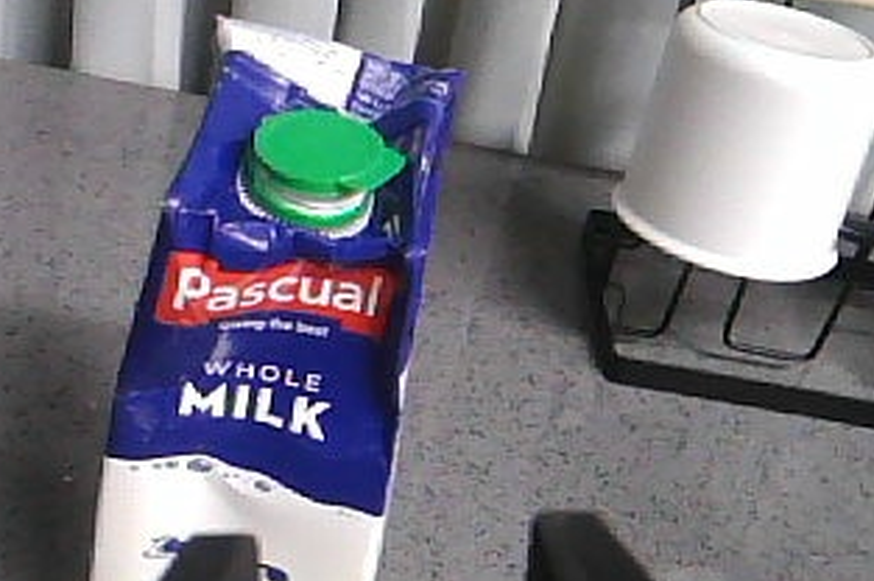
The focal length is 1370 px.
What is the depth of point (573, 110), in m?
0.786
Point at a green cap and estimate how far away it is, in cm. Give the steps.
Location: (314, 171)
Edges: (255, 143), (375, 188)
Size in pixels = sqrt((375 - 255)^2 + (188 - 143)^2) = 128 px
Real size: about 3.0 cm
Depth = focal length * real size / size in pixels = 1370 * 3.0 / 128 = 32.1 cm
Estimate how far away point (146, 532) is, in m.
0.353
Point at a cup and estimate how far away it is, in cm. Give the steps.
Location: (769, 101)
Edges: (753, 278), (841, 25)
Size in pixels = sqrt((841 - 753)^2 + (278 - 25)^2) = 268 px
Real size: about 10.8 cm
Depth = focal length * real size / size in pixels = 1370 * 10.8 / 268 = 55.2 cm
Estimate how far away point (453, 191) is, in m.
0.723
